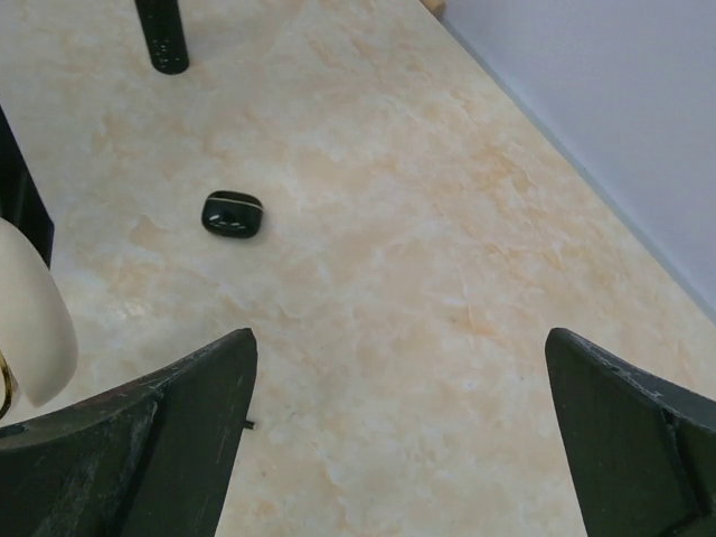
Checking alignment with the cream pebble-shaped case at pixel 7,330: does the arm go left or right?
Left

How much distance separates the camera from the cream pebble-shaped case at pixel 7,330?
4.4 inches

